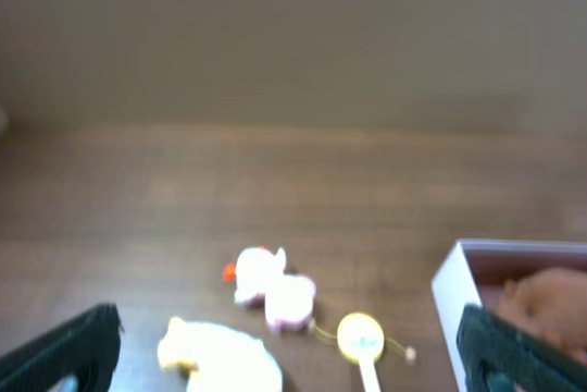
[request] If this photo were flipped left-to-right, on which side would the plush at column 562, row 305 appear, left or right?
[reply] left
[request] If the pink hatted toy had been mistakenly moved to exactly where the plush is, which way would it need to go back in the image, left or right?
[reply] left
